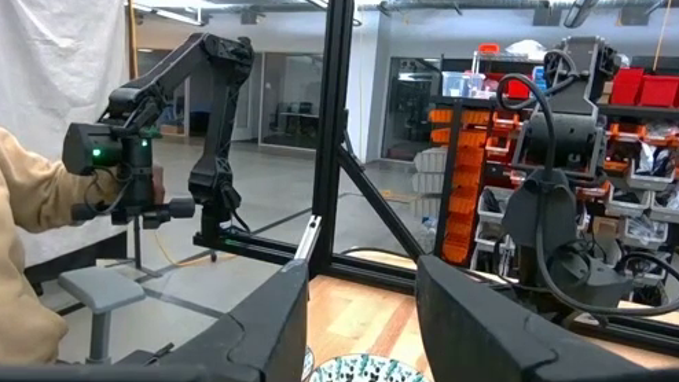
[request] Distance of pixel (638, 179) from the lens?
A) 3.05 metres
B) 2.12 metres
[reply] B) 2.12 metres
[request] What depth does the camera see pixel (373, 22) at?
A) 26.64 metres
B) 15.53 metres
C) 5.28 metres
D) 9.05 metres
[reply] C) 5.28 metres
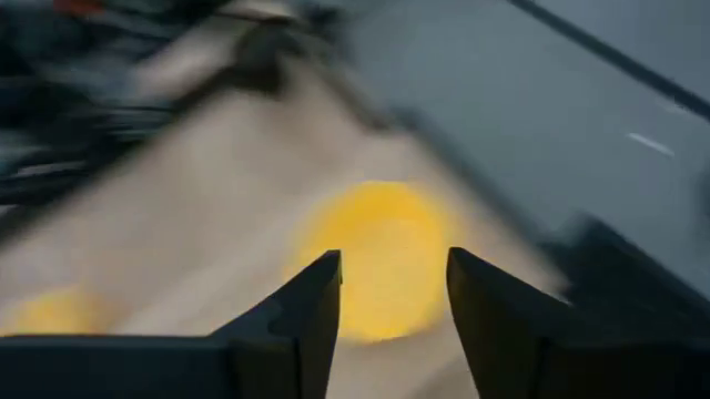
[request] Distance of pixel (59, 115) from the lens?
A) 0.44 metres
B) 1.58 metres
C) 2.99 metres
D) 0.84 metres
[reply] A) 0.44 metres
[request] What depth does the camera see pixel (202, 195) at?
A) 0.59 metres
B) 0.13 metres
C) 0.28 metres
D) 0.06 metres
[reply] A) 0.59 metres
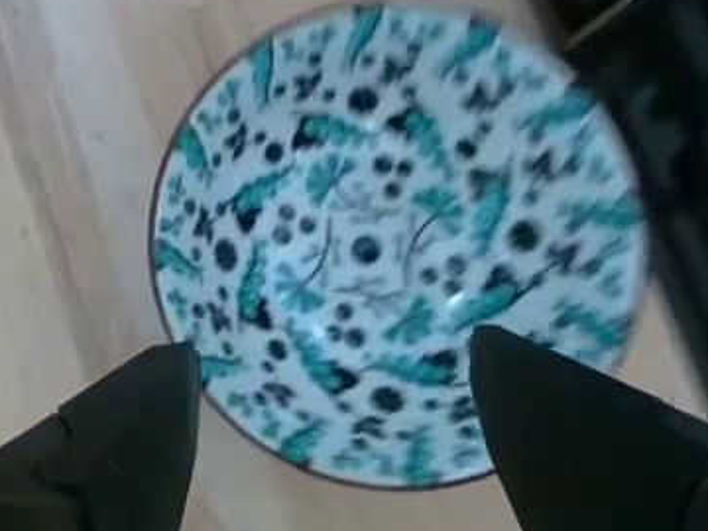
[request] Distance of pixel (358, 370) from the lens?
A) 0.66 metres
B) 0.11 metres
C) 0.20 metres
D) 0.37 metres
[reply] C) 0.20 metres
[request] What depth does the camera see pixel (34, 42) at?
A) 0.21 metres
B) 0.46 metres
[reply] A) 0.21 metres
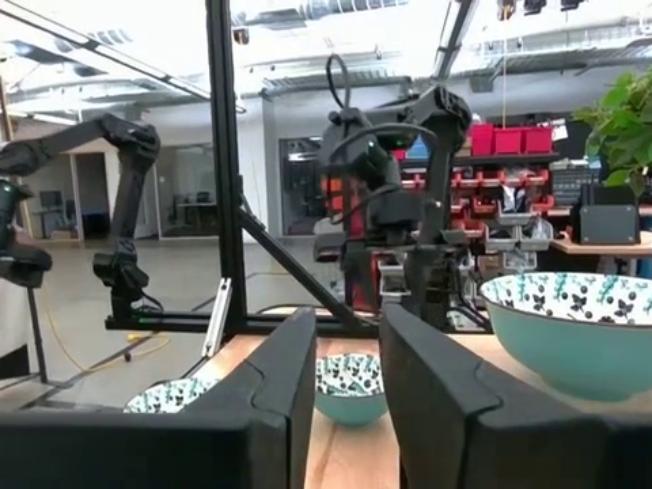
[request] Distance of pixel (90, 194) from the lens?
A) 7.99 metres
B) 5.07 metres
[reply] B) 5.07 metres
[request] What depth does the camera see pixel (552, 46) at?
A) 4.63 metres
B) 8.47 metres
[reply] A) 4.63 metres
